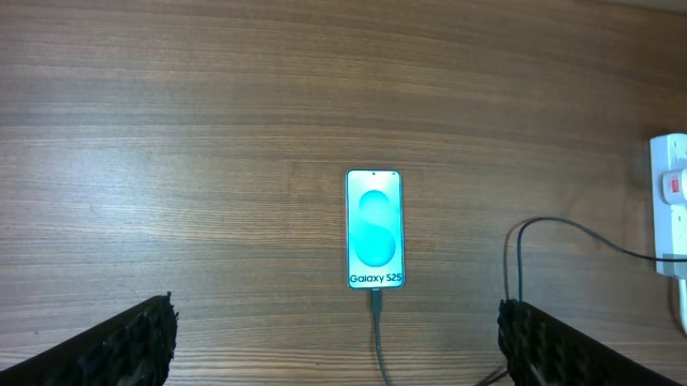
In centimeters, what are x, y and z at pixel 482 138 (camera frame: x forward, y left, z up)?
(47.8, -19.0, 7.6)

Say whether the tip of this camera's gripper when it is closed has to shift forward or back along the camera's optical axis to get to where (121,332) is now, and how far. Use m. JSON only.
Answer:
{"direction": "back", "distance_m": 0.021}

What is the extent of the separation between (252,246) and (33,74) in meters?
0.320

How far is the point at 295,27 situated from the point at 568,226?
18.17 inches

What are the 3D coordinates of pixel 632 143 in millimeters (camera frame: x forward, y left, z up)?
(518, -434, 77)

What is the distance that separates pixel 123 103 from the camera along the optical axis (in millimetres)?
409

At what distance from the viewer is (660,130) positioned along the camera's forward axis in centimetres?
52.8

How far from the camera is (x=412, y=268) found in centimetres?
44.1

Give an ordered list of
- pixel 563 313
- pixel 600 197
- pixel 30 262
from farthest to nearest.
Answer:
1. pixel 600 197
2. pixel 563 313
3. pixel 30 262

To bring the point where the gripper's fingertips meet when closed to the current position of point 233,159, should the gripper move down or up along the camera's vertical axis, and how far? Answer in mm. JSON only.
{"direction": "up", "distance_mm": 76}

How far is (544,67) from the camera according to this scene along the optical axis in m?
0.507

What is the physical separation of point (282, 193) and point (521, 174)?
1.071ft

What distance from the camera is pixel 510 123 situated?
0.487 meters

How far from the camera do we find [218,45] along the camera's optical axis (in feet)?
1.426

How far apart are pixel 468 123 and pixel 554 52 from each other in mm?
187

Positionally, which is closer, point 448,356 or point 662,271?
point 448,356

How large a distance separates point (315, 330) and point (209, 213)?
0.186 m

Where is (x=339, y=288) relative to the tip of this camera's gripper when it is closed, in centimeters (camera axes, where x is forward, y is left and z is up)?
(32.8, 0.4, -8.2)

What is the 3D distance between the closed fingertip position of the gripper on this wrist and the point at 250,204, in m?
0.342

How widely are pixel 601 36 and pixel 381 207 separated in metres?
0.446

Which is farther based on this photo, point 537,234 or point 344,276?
point 537,234

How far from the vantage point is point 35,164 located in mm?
386

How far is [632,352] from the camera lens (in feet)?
1.565

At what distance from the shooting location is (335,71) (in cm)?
45.5

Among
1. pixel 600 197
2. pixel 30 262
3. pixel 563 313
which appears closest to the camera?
pixel 30 262

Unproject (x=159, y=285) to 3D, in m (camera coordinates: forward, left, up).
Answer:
(0.392, 0.209, -0.104)

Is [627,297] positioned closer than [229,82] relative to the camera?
No
